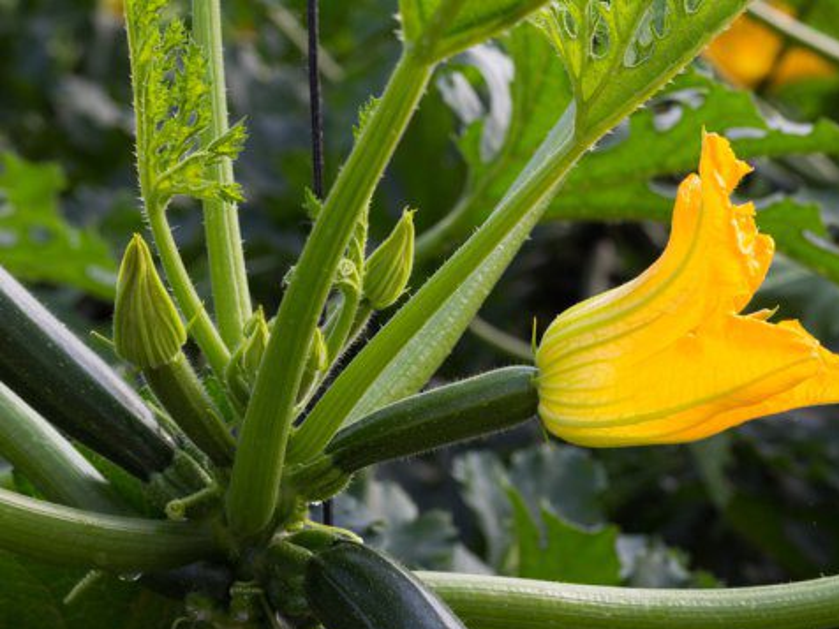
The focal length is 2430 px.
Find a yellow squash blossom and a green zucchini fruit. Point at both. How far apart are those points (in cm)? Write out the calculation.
Yellow squash blossom: pixel (688, 335), depth ≈ 85.6 cm
Green zucchini fruit: pixel (422, 427), depth ≈ 89.2 cm
Difference across the image ≈ 10.2 cm
Depth difference = 89.2 − 85.6 = 3.6 cm
Straight-line distance = √(difference across the image² + depth difference²) = √(10.2² + 3.6²) = 10.8 cm
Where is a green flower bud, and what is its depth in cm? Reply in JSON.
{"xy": [145, 312], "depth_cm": 85.9}
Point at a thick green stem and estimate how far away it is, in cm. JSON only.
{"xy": [309, 303], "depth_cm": 81.5}
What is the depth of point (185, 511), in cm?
89.1
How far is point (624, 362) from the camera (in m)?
0.869
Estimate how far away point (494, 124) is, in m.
1.262
